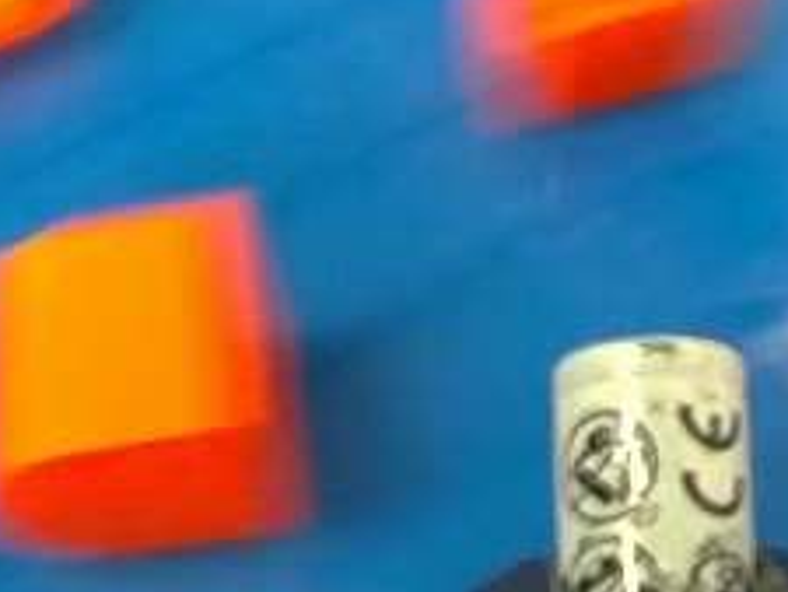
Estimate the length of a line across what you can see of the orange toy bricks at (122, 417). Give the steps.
Real span ≈ 4.2 cm
Endpoints: (99, 215), (139, 553)
Span in pixels = sqrt((139 - 99)^2 + (553 - 215)^2) = 340 px
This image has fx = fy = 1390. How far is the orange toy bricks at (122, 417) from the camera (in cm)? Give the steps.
Depth = focal length * real span / span in pixels = 1390 * 4.2 / 340 = 17.2 cm
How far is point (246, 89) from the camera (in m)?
0.214
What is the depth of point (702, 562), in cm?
9.2
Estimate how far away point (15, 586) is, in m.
0.178
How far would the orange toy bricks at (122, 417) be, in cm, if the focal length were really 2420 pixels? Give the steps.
Depth = focal length * real span / span in pixels = 2420 * 4.2 / 340 = 29.9 cm
